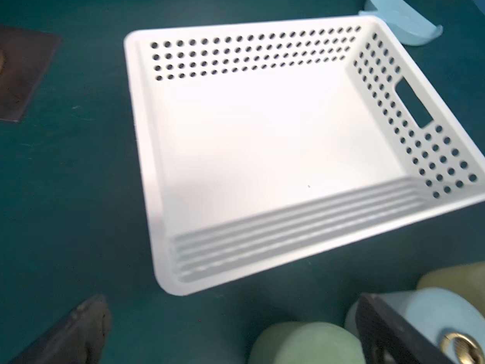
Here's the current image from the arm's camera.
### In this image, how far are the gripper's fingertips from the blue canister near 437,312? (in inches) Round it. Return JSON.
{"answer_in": 7}

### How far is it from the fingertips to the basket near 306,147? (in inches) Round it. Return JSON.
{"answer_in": 10}

